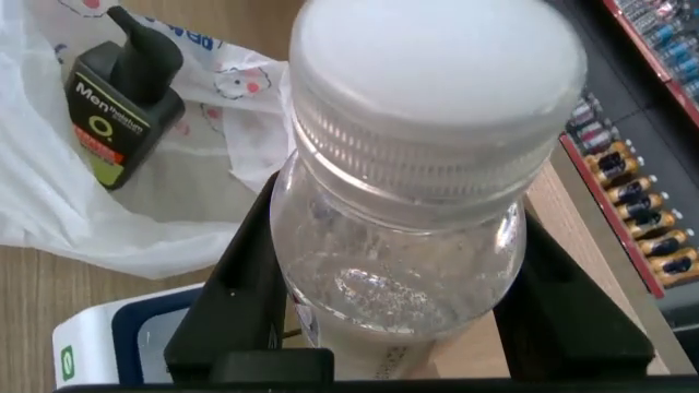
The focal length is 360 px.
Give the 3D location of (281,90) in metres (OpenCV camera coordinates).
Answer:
(-0.079, -0.123, 0.415)

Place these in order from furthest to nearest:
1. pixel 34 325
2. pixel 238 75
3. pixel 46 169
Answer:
pixel 238 75 → pixel 34 325 → pixel 46 169

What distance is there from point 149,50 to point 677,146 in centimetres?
197.0

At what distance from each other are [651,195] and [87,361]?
189.0cm

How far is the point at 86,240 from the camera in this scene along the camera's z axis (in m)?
0.20

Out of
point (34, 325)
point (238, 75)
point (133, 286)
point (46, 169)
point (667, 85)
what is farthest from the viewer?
point (667, 85)

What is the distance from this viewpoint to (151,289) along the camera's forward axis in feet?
0.91

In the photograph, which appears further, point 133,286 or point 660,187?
point 660,187

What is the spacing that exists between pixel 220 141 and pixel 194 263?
183 millimetres

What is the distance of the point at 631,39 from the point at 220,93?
1.90m

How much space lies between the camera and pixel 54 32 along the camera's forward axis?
0.27 m

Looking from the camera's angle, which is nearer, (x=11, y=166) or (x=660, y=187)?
(x=11, y=166)

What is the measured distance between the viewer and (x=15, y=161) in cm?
19.1

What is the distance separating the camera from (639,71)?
5.178 ft

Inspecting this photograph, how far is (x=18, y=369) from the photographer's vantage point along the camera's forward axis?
0.21m

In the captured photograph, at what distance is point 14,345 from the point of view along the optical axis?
21.3 cm

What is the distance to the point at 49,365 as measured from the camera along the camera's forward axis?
218mm

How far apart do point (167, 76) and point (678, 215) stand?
1906 mm

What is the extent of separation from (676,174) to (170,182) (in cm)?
189.9

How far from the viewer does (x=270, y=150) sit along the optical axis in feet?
1.39

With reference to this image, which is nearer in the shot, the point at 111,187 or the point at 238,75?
the point at 111,187

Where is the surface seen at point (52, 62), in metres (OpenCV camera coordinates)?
(-0.169, -0.076, 0.201)

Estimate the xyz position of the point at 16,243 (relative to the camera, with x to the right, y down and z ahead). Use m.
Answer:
(-0.207, 0.031, 0.219)
